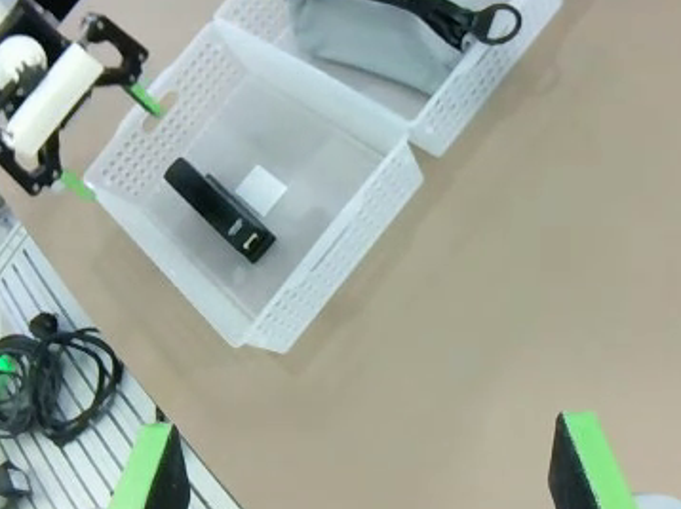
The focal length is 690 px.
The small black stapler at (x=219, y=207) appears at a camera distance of 61.3 centimeters.
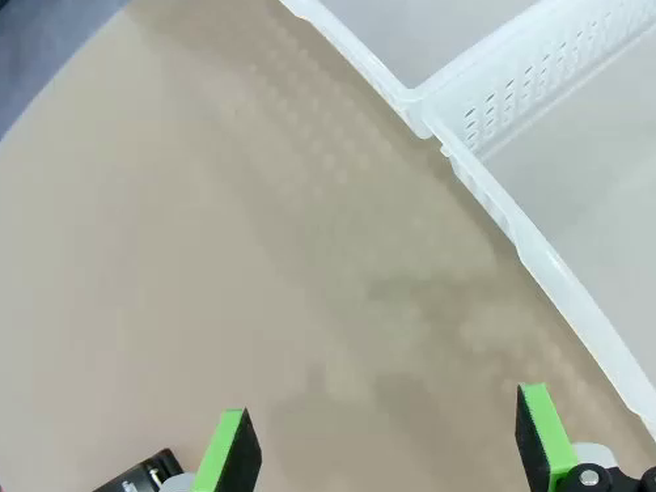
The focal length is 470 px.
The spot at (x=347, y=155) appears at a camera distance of 26.4 centimeters.
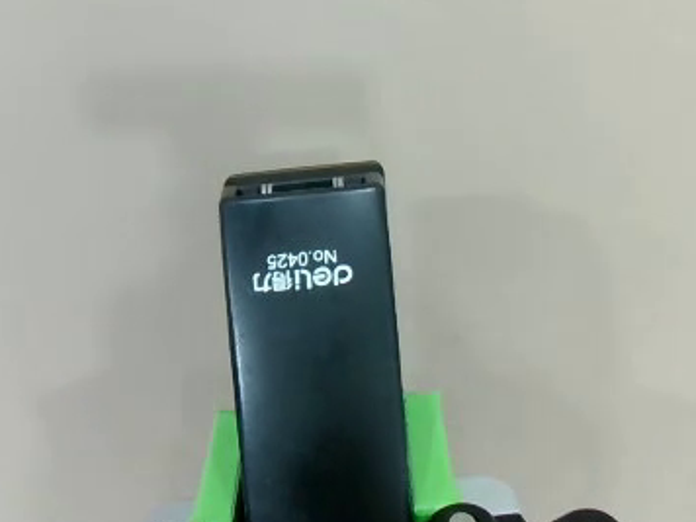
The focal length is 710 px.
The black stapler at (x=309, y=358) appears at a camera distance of 11.3 centimeters.
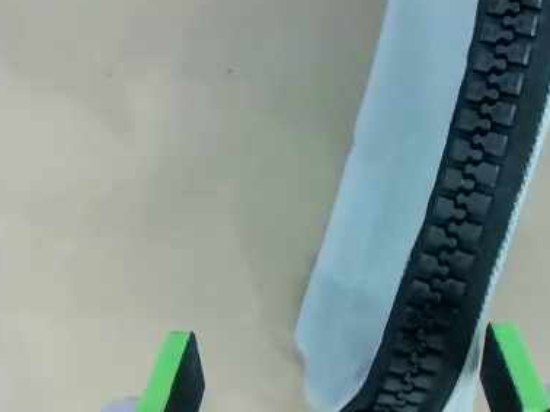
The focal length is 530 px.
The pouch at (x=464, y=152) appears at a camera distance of 12.8 centimeters.
